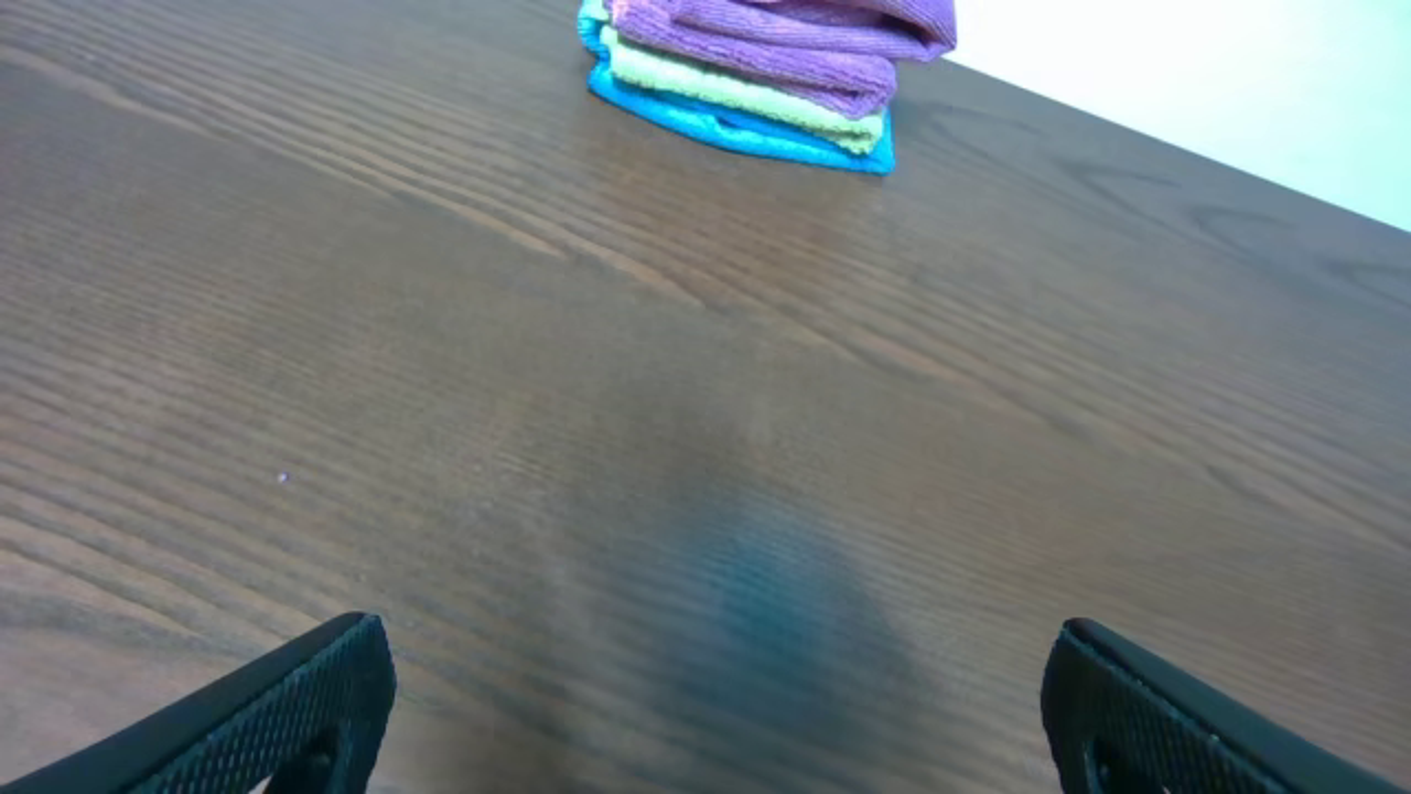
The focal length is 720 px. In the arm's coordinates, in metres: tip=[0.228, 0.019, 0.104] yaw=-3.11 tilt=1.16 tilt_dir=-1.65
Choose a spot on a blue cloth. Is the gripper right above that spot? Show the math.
Blue cloth: pixel (728, 129)
Spot straight below the gripper: below the picture
Offset right in the picture ≈ 0.034 m
Offset up in the picture ≈ 0.316 m
Picture right, in the arm's axes = (cos(yaw), sin(yaw)) = (cos(-3.11), sin(-3.11)) = (-1.000, -0.032)
Picture up, in the arm's axes = (-sin(yaw), cos(yaw)) = (0.032, -1.000)
Move = offset right · picture right + offset up · picture up = 0.034 · (-1.000, -0.032) + 0.316 · (0.032, -1.000) = (-0.024, -0.317) m
New position = tip + move = (0.228, 0.019) + (-0.024, -0.317) = (0.204, -0.298) m
Length of the move = √((-0.024)² + (-0.317)²) = 0.318 m
Lined up (within 0.02 m)? 0.318 ≥ 0.02, so no
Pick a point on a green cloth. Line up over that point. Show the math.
Green cloth: pixel (644, 67)
Spot straight below the gripper: below the picture
Offset right in the picture ≈ -0.015 m
Offset up in the picture ≈ 0.321 m
Picture right, in the arm's axes = (cos(yaw), sin(yaw)) = (cos(-3.11), sin(-3.11)) = (-1.000, -0.032)
Picture up, in the arm's axes = (-sin(yaw), cos(yaw)) = (0.032, -1.000)
Move = offset right · picture right + offset up · picture up = -0.015 · (-1.000, -0.032) + 0.321 · (0.032, -1.000) = (0.025, -0.321) m
New position = tip + move = (0.228, 0.019) + (0.025, -0.321) = (0.253, -0.302) m
Length of the move = √(0.025² + (-0.321)²) = 0.322 m
Lined up to begin with (within 0.02 m)? 0.322 ≥ 0.02, so no
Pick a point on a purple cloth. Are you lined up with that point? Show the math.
Purple cloth: pixel (821, 47)
Spot straight below the gripper: below the picture
Offset right in the picture ≈ 0.068 m
Offset up in the picture ≈ 0.324 m
Picture right, in the arm's axes = (cos(yaw), sin(yaw)) = (cos(-3.11), sin(-3.11)) = (-1.000, -0.032)
Picture up, in the arm's axes = (-sin(yaw), cos(yaw)) = (0.032, -1.000)
Move = offset right · picture right + offset up · picture up = 0.068 · (-1.000, -0.032) + 0.324 · (0.032, -1.000) = (-0.058, -0.326) m
New position = tip + move = (0.228, 0.019) + (-0.058, -0.326) = (0.170, -0.307) m
Length of the move = √((-0.058)² + (-0.326)²) = 0.331 m
Lined up (within 0.02 m)? 0.331 ≥ 0.02, so no
